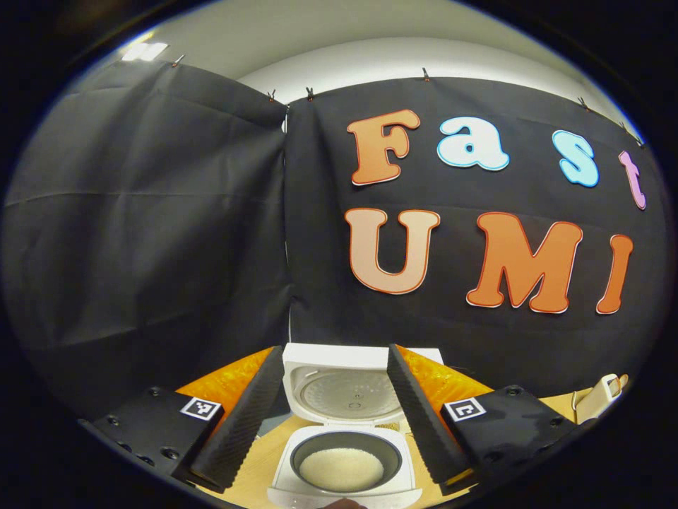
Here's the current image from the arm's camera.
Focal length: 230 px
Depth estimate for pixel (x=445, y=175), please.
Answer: roughly 23.8 inches
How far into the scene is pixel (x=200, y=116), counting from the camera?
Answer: roughly 21.4 inches
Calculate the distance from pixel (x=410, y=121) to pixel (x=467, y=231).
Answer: roughly 18.7 inches
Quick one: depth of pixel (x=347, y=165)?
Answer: roughly 31.1 inches
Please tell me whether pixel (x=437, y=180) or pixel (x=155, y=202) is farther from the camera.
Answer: pixel (x=437, y=180)
